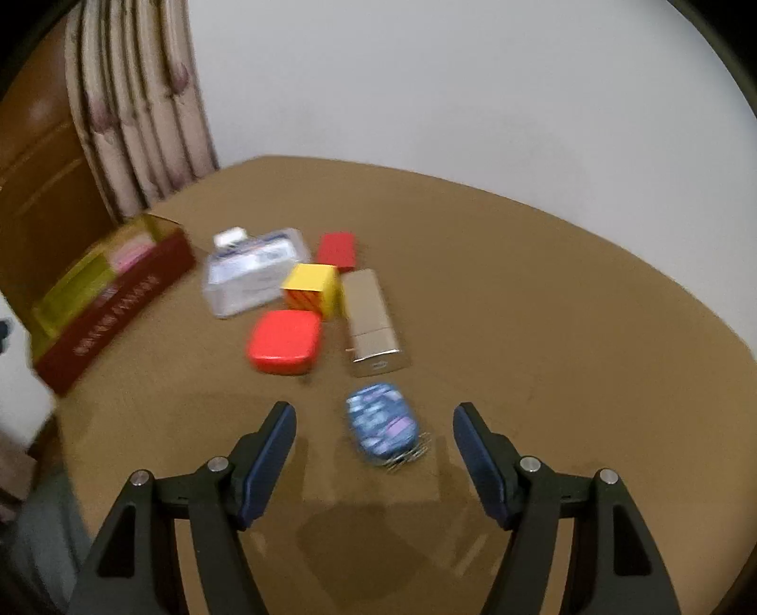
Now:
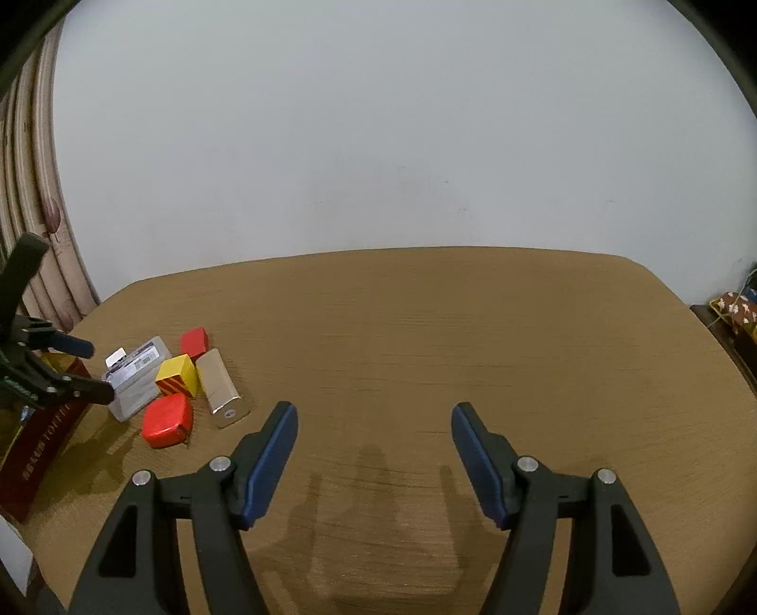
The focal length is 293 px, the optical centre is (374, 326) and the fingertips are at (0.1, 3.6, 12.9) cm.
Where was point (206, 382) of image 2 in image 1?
[354, 313]
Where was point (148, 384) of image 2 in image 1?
[269, 281]
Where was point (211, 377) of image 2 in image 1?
[362, 311]
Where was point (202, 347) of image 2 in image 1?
[350, 259]
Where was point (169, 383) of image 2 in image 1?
[299, 296]
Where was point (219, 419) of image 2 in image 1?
[361, 367]
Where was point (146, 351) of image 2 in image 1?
[275, 243]
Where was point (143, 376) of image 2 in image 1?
[263, 271]
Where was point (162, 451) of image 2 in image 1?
[269, 376]
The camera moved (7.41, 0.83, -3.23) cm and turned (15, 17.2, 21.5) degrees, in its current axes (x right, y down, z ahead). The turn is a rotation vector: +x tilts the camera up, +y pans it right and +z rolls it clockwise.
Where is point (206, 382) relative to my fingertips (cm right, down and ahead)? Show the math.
Same point in image 1: (354, 313)
Lens distortion: too large to triangulate
Depth ≈ 20.1 cm
Right of the camera ≈ -13.3 cm
Down from the camera ≈ 4.5 cm
From the fingertips = (right, down, depth) − fingertips = (-13.3, 4.5, 20.1) − (0.1, 3.6, 12.9) = (-13.4, 0.9, 7.2) cm
If I closed now, would that point be between the fingertips? no
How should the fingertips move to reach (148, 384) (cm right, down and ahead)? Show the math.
Same point in image 1: (269, 281)
Lens distortion: too large to triangulate
Depth ≈ 20.7 cm
Right of the camera ≈ -20.9 cm
Down from the camera ≈ 5.4 cm
From the fingertips = (right, down, depth) − fingertips = (-20.9, 5.4, 20.7) − (0.1, 3.6, 12.9) = (-21.0, 1.8, 7.8) cm
If I closed now, would that point be between the fingertips? no
